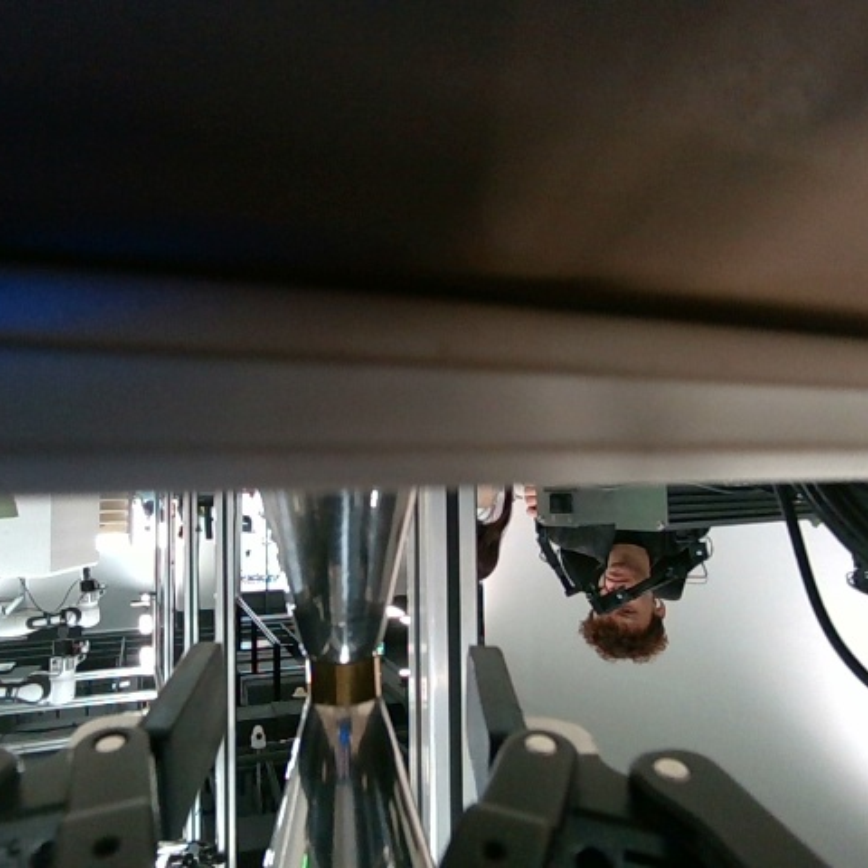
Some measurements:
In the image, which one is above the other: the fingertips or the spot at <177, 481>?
the spot at <177, 481>
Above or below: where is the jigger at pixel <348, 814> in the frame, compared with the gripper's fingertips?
below
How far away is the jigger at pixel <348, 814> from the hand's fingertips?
0.047 m
